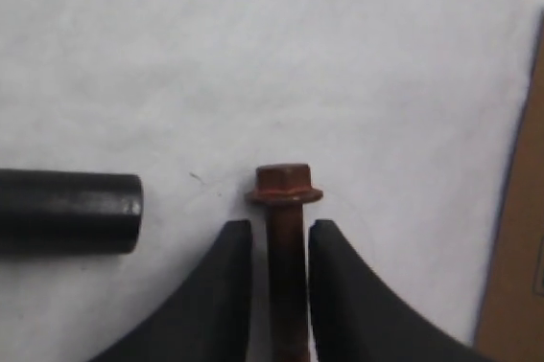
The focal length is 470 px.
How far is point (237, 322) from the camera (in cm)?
9.4
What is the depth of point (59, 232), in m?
0.10
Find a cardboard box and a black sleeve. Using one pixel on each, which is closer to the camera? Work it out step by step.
Cardboard box: at (533, 200), depth ~ 15.2 cm
Black sleeve: at (55, 212), depth ~ 9.5 cm
Comparison: 9.5 < 15.2
Closer: black sleeve
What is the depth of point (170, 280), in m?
0.12
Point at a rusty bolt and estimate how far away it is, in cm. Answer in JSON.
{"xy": [284, 185], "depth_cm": 11.6}
